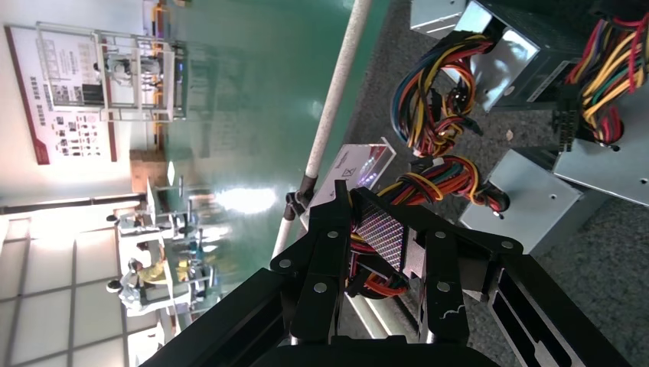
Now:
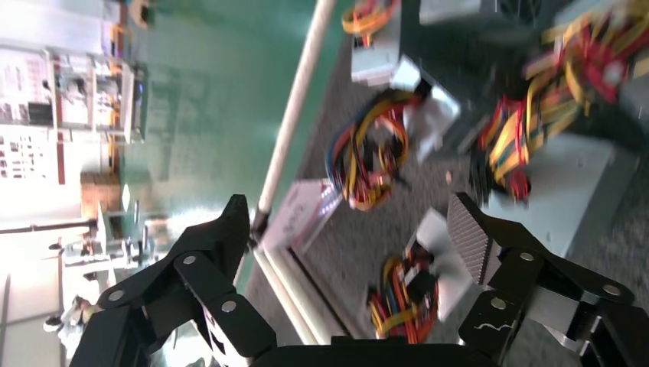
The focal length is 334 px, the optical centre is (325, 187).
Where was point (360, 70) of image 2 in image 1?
[420, 21]
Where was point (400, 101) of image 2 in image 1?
[471, 41]
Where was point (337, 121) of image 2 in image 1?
[386, 84]
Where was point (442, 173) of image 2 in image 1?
[502, 131]
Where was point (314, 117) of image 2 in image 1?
[362, 80]
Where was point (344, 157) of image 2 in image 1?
[410, 105]
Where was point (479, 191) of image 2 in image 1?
[564, 133]
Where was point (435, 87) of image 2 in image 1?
[509, 28]
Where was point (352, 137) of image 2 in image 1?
[420, 83]
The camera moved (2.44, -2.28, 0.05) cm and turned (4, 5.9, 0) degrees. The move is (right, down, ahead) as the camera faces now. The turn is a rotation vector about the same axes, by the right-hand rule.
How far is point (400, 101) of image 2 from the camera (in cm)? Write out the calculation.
Match in image 1: (471, 41)
Lens distortion: small
Without the rotation = (471, 41) rotated by (-4, -5.9, 0) degrees = (428, 73)
Parallax in x = 428 - 400 = 28 px
Pixels from centre = 428 - 325 = 103 px
Depth = (focal length * move right - pixels from centre * move ahead) / parallax = (334 * 2.44 - 103 * 0.05) / 28 = (814.96 - 5.15) / 28 = 809.81 / 28 = 28.9 cm
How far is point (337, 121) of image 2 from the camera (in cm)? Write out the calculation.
Match in image 1: (386, 84)
Lens distortion: small
Without the rotation = (386, 84) rotated by (-4, -5.9, 0) degrees = (350, 110)
Parallax in x = 350 - 337 = 13 px
Pixels from centre = 350 - 325 = 25 px
Depth = (focal length * move right - pixels from centre * move ahead) / parallax = (334 * 2.44 - 25 * 0.05) / 13 = (814.96 - 1.25) / 13 = 813.71 / 13 = 62.6 cm
